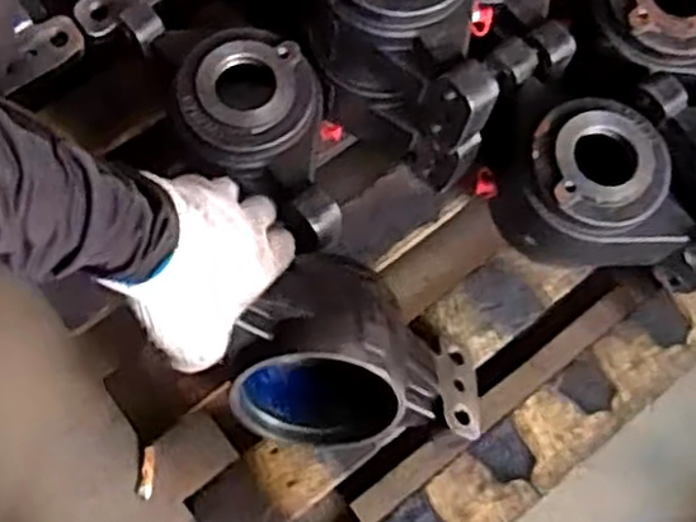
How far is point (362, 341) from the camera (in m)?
0.54
